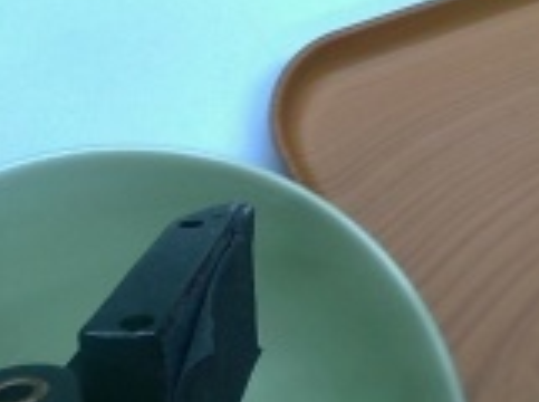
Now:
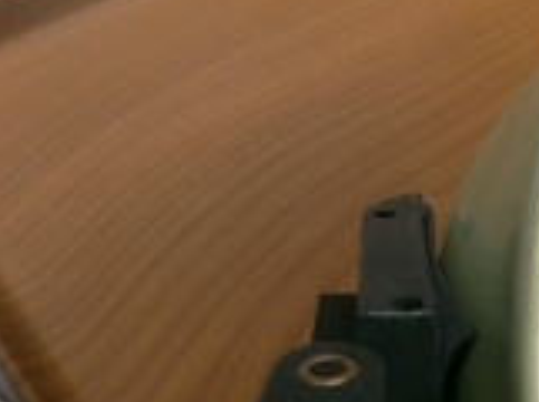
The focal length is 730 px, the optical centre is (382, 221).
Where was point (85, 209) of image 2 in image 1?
[411, 195]
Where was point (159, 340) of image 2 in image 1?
[463, 306]
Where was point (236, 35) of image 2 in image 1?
[531, 76]
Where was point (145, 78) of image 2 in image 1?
[460, 102]
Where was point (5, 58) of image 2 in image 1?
[357, 75]
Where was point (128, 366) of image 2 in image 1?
[438, 324]
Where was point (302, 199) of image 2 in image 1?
out of view
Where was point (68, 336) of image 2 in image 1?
hidden
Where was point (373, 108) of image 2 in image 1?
out of view
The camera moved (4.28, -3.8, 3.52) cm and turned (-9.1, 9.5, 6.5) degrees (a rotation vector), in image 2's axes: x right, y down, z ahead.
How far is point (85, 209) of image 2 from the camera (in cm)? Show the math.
Match in image 1: (411, 195)
Lens distortion: small
With the camera's turn undone = (411, 195) rotated by (9.1, -9.5, -6.5) degrees = (279, 80)
Disparity in x = 279 - 85 = 194 px
Pixels from centre = 279 - 382 = -103 px
Depth = (focal length * move right - pixels from centre * move ahead) / disparity = (730 * 4.28 - (-103) * 3.52) / 194 = (3124.4 - (-362.56)) / 194 = 3486.96 / 194 = 18.0 cm
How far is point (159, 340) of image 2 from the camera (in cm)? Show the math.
Match in image 1: (463, 306)
Lens distortion: small
With the camera's turn undone = (463, 306) rotated by (9.1, -9.5, -6.5) degrees = (344, 187)
Disparity in x = 344 - 159 = 185 px
Pixels from centre = 344 - 382 = -38 px
Depth = (focal length * move right - pixels from centre * move ahead) / disparity = (730 * 4.28 - (-38) * 3.52) / 185 = (3124.4 - (-133.76)) / 185 = 3258.16 / 185 = 17.6 cm
